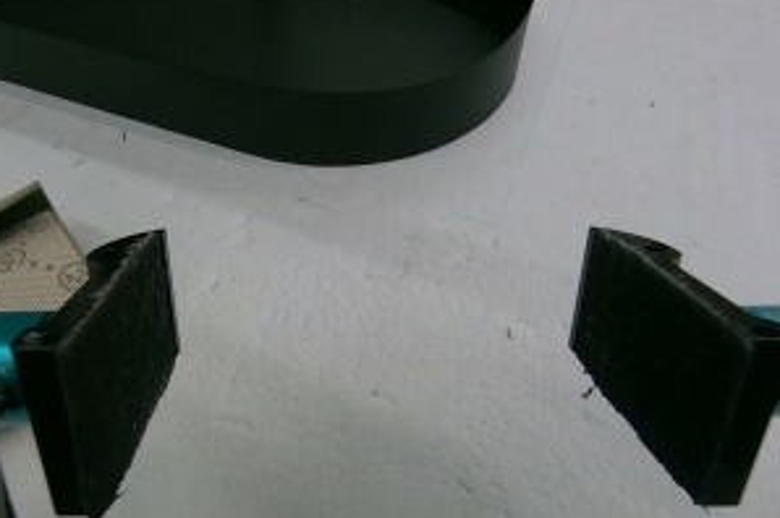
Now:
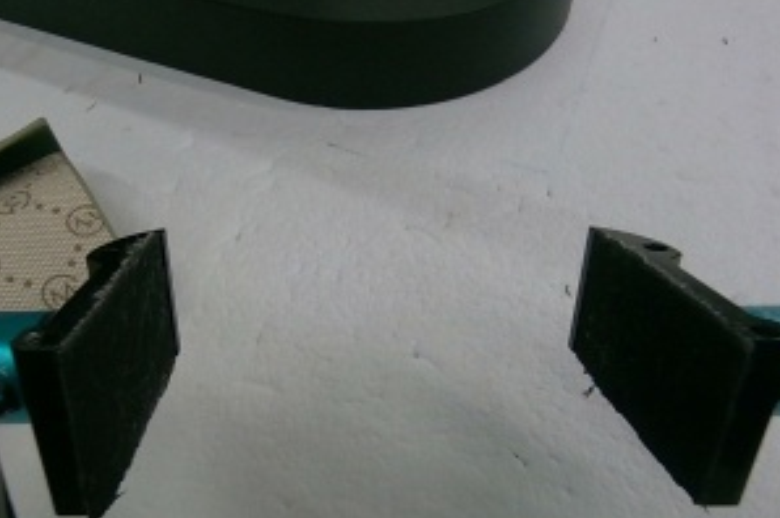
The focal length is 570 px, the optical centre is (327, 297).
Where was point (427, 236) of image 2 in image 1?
[386, 284]
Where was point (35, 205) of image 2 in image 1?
[30, 262]
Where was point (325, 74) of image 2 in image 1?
[294, 135]
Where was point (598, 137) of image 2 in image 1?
[538, 192]
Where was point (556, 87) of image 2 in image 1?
[502, 146]
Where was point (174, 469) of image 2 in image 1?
[155, 501]
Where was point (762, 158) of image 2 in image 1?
[681, 211]
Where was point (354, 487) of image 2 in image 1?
[318, 515]
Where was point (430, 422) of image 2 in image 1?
[386, 454]
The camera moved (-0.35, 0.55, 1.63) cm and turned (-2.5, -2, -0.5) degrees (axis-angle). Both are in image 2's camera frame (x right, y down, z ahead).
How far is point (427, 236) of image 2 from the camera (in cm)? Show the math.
In image 1: (386, 284)
Lens distortion: small
Corrected for the turn = (386, 284) rotated by (2.5, 2, 0.5) degrees = (407, 260)
Shift in y = 260 - 236 = 24 px
Pixels from centre = 260 - 297 = -37 px
Depth = (focal length * move down - pixels from centre * move ahead) / shift = (570 * 0.55 - (-37) * 1.63) / 24 = (313.5 - (-60.31)) / 24 = 373.81 / 24 = 15.6 cm
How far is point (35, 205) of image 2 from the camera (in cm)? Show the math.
In image 1: (30, 262)
Lens distortion: small
Corrected for the turn = (30, 262) rotated by (2.5, 2, 0.5) degrees = (54, 235)
Shift in y = 235 - 205 = 30 px
Pixels from centre = 235 - 297 = -62 px
Depth = (focal length * move down - pixels from centre * move ahead) / shift = (570 * 0.55 - (-62) * 1.63) / 30 = (313.5 - (-101.06)) / 30 = 414.56 / 30 = 13.8 cm
